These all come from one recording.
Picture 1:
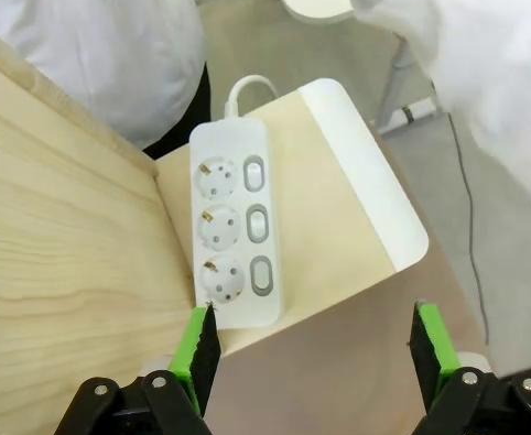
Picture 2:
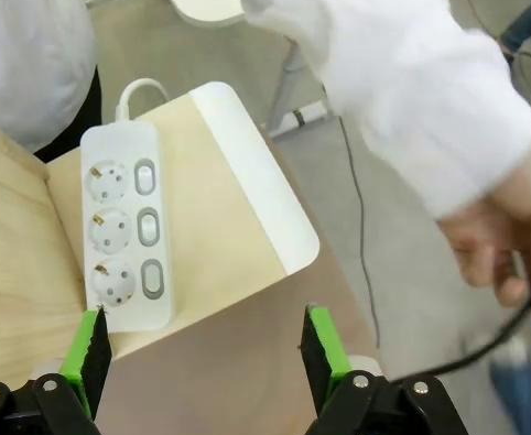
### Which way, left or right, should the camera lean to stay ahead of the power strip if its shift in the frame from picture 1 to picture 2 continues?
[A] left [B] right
[A] left

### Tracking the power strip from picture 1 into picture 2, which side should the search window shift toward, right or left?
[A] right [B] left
[B] left

